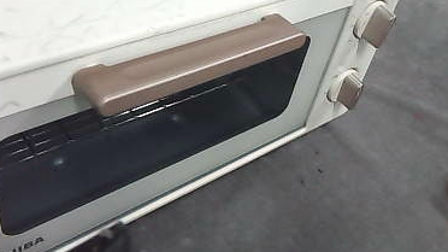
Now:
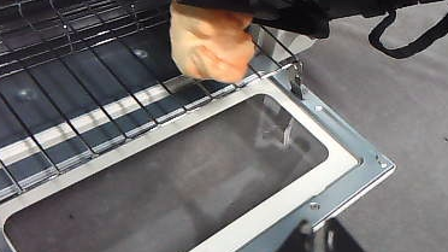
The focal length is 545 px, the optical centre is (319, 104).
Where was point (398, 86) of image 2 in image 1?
[429, 155]
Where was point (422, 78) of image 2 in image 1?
out of view
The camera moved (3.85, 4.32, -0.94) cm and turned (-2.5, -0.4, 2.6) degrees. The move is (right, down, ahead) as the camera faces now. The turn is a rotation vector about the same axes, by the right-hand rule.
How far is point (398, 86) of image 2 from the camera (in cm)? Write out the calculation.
In image 1: (429, 155)
Lens distortion: small
With the camera's turn undone = (429, 155) rotated by (2.5, 0.4, -2.6) degrees = (434, 126)
Disparity in y = 126 - 86 = 40 px
Pixels from centre = 126 - 104 = 22 px
Depth = (focal length × move down - pixels from centre × move ahead) / disparity = (545 × 4.32 - 22 × (-0.94)) / 40 = (2354.4 - (-20.68)) / 40 = 2375.08 / 40 = 59.4 cm
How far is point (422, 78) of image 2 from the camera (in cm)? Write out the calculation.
In image 1: out of view, so can't triangulate
Depth ≈ 61.5 cm
